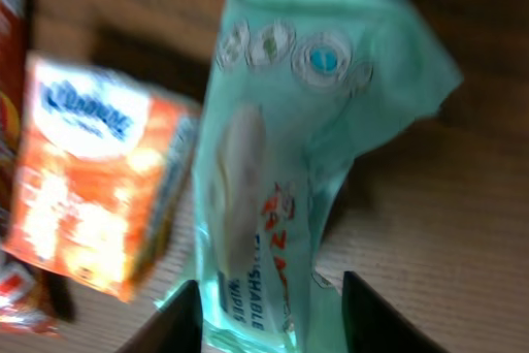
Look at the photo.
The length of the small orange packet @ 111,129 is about 71 mm.
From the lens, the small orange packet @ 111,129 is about 102 mm away.
